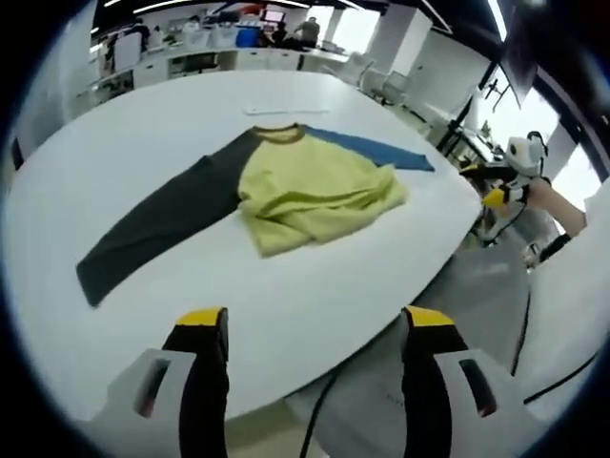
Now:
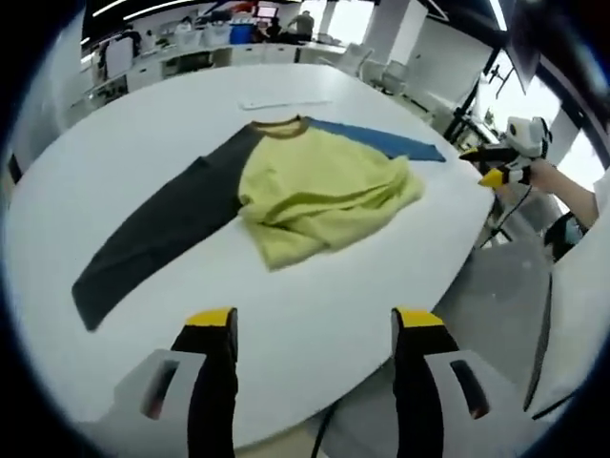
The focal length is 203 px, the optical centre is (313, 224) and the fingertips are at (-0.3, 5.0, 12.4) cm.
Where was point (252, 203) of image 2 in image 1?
[250, 199]
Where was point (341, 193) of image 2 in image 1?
[328, 194]
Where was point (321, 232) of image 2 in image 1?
[309, 227]
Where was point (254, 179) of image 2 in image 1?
[252, 179]
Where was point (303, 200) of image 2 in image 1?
[295, 199]
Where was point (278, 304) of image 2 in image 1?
[268, 287]
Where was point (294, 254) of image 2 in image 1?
[285, 244]
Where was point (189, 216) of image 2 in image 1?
[193, 207]
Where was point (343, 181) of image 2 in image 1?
[332, 184]
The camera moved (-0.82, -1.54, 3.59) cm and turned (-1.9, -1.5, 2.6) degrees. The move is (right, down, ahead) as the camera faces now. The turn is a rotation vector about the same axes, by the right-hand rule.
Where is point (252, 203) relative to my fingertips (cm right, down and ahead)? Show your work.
Same point in image 1: (250, 199)
Lens distortion: small
Without the rotation = (250, 199) rotated by (1.9, 1.5, -2.6) degrees = (254, 195)
Disparity in y = 195 - 203 = -8 px, too small to triangulate
Estimated depth ≈ 25.4 cm
Right of the camera ≈ -7.9 cm
Down from the camera ≈ -2.8 cm
From the fingertips = (right, down, depth) - fingertips = (-7.9, -2.8, 25.4) - (-0.3, 5.0, 12.4) = (-7.6, -7.8, 13.0) cm
Between the fingers? no
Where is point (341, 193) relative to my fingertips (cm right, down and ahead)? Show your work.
Same point in image 1: (328, 194)
Lens distortion: small
Without the rotation = (328, 194) rotated by (1.9, 1.5, -2.6) degrees = (332, 186)
Disparity in x = 332 - 341 = -9 px, too small to triangulate
Estimated depth ≈ 27.3 cm
Right of the camera = (x - centre x) * depth / focal length = (341 - 313) * 27.3 / 203 = 3.8 cm
Down from the camera = (y - centre y) * depth / focal length = (193 - 224) * 27.3 / 203 = -4.2 cm
From the fingertips = (right, down, depth) - fingertips = (3.8, -4.2, 27.3) - (-0.3, 5.0, 12.4) = (4.1, -9.2, 14.9) cm
Between the fingers? no
